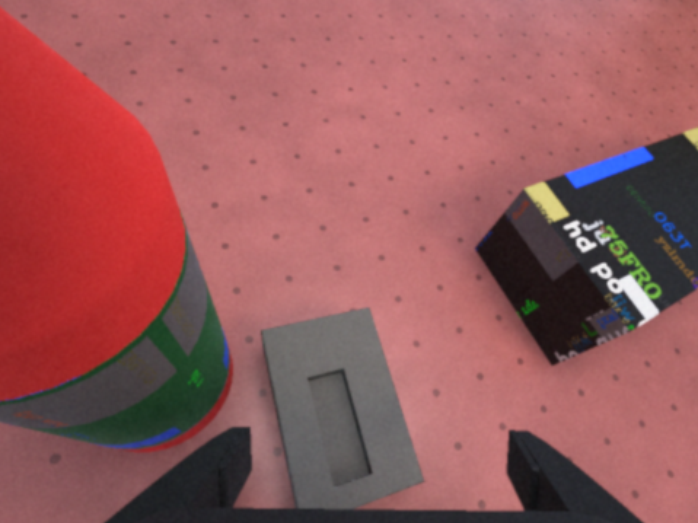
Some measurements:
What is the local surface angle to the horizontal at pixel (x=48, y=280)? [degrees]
66
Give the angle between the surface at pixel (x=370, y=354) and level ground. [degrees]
0
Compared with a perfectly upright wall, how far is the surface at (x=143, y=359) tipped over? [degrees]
0
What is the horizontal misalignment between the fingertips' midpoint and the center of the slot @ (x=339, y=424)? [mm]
15
